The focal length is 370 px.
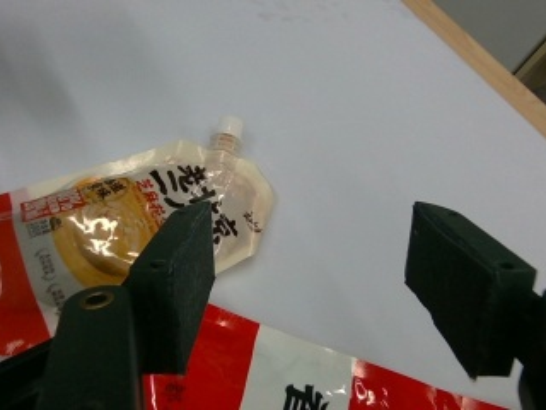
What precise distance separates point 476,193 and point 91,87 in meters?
0.303

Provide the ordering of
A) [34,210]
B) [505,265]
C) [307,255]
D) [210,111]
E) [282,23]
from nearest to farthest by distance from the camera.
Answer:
[505,265]
[34,210]
[307,255]
[210,111]
[282,23]

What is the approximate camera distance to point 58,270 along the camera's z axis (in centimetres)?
17.8

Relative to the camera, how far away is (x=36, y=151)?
0.231m

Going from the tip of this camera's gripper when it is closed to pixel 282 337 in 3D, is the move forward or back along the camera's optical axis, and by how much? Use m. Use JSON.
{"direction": "forward", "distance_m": 0.086}

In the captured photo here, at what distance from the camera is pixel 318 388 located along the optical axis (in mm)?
188

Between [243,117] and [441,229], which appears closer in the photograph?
[441,229]

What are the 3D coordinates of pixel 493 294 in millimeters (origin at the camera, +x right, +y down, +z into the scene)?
(42, 17, 69)

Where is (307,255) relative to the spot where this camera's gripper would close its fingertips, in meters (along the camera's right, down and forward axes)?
(0.011, 0.025, 0.120)

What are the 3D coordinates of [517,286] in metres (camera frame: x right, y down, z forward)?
(0.046, 0.015, 0.068)

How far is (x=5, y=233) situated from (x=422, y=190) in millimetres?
265

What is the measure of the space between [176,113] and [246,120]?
5.1 cm

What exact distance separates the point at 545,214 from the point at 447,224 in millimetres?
275

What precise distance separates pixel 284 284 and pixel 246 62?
196 mm

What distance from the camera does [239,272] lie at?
21.7 cm

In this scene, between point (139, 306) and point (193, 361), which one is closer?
point (139, 306)

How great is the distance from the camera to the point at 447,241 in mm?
82

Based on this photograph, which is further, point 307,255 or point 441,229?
point 307,255

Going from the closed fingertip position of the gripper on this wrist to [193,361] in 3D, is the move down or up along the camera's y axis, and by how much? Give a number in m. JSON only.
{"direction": "down", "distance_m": 0.066}

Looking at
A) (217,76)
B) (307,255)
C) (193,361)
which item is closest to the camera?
(193,361)

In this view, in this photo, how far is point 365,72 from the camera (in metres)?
0.342

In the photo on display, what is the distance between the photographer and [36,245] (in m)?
0.181

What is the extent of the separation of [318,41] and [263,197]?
0.194 m

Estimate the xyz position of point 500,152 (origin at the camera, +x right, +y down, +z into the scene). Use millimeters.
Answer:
(202, -46, 323)

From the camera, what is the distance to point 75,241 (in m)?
0.187

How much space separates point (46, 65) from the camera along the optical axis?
0.268 metres

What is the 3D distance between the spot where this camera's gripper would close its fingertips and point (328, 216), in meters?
0.141
